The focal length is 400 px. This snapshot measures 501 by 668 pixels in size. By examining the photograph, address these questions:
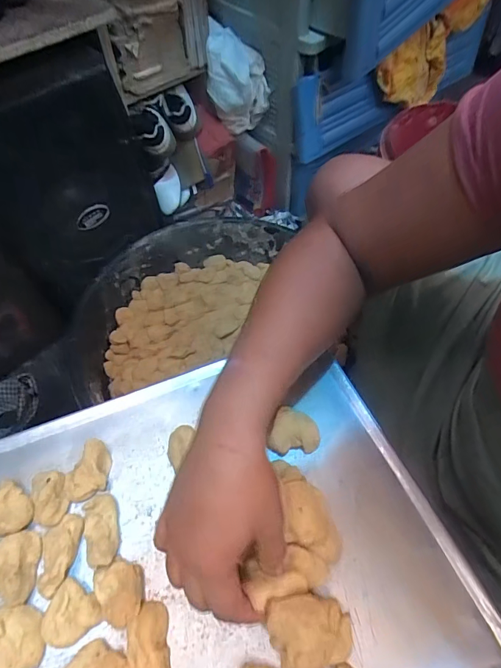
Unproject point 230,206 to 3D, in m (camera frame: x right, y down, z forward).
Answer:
(-0.057, -0.358, 1.111)

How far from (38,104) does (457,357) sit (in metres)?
0.692

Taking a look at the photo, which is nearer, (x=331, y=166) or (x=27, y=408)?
(x=331, y=166)

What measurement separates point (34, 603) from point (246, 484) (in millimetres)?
206

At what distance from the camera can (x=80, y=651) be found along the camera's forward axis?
11.27 inches

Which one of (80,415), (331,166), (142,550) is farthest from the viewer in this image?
(331,166)

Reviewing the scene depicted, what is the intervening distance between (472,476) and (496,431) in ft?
0.182

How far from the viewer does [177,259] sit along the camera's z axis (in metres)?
0.924

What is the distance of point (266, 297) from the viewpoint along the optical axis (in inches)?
13.42

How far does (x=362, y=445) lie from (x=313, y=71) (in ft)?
2.389

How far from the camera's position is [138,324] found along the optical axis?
844 millimetres

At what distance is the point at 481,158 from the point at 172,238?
2.392ft

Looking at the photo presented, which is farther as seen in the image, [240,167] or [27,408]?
[240,167]

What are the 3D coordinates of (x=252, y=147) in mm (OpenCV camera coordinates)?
(4, -440, 933)

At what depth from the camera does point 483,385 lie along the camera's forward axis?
39.9 cm

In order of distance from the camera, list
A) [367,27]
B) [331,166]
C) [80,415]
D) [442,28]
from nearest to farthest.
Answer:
[80,415]
[331,166]
[367,27]
[442,28]

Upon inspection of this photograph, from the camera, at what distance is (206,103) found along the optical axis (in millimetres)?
904

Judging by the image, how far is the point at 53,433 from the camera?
0.382 meters

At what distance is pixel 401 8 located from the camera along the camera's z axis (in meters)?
0.669

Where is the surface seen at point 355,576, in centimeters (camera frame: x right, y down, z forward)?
(8.4, 19.4, 31.7)

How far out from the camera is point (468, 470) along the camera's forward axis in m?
0.414

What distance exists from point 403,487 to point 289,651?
0.160 metres

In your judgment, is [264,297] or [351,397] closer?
[264,297]
